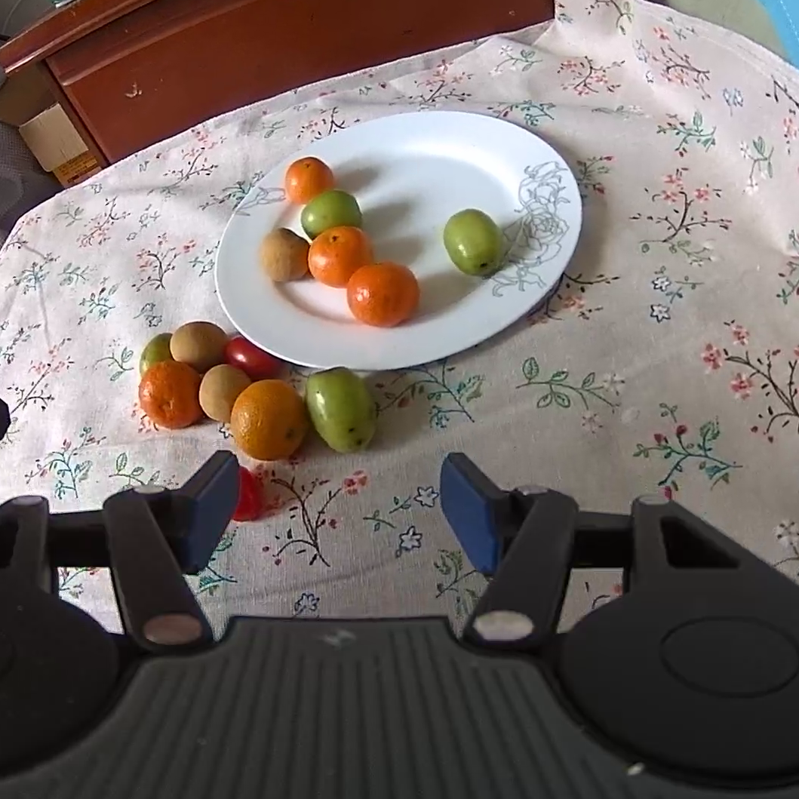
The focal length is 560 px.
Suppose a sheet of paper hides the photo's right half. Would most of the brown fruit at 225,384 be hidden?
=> No
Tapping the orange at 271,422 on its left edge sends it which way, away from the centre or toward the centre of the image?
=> Toward the centre
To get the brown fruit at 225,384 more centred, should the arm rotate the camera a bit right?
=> No
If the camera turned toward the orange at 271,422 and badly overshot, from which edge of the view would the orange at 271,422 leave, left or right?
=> Right
